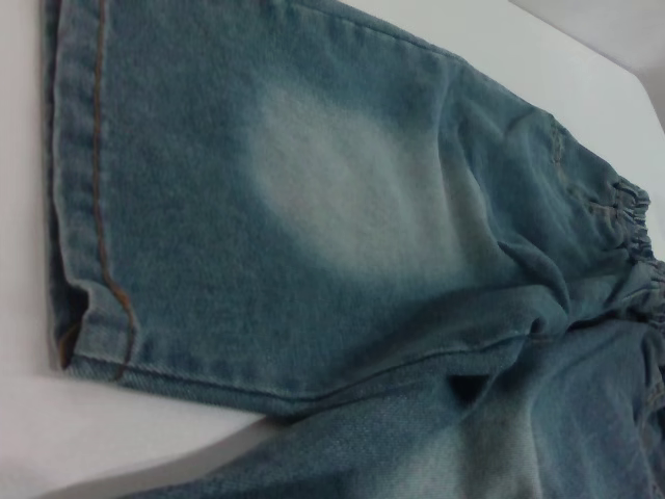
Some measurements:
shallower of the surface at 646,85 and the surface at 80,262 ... The surface at 80,262
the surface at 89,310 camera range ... 18 centimeters
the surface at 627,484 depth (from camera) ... 39 centimeters
